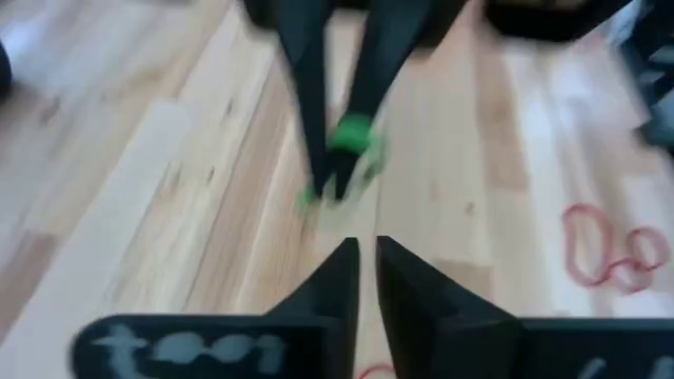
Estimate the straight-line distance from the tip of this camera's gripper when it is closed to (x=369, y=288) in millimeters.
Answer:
139

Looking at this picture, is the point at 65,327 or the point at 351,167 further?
the point at 65,327

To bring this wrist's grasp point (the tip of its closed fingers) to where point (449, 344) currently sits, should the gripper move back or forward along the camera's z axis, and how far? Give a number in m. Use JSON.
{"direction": "back", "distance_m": 0.056}

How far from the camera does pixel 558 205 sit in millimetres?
289

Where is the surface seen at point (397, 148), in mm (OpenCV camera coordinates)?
(53, -40, 309)

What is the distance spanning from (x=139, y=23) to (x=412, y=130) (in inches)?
12.75

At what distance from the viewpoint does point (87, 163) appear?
0.276m

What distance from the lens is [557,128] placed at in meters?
0.339

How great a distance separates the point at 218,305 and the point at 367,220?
0.122 meters

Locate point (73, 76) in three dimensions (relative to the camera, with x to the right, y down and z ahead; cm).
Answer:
(-25.7, -11.3, 32.7)

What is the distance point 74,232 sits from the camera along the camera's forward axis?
0.802ft

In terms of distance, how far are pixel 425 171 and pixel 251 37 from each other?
24.6 centimetres

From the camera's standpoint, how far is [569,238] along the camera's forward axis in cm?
27.3

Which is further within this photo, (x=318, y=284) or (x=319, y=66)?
(x=319, y=66)

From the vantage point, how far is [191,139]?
0.297m

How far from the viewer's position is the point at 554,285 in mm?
251

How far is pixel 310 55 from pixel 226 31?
342mm

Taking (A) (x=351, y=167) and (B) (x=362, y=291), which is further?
(B) (x=362, y=291)

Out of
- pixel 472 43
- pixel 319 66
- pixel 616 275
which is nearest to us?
pixel 319 66

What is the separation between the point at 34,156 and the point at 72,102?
0.062 meters

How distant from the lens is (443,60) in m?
0.382

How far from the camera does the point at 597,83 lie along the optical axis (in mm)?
383

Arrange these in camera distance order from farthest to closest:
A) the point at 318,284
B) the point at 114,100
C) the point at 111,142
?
the point at 114,100 → the point at 111,142 → the point at 318,284

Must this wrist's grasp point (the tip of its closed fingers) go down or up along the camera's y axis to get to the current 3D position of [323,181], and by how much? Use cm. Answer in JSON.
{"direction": "up", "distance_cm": 2.2}

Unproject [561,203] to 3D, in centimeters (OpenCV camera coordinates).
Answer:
(19.1, 0.9, 29.1)

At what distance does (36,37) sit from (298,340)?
478mm

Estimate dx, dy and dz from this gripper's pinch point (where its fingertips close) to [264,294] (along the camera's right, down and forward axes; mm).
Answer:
(-61, 50, 123)
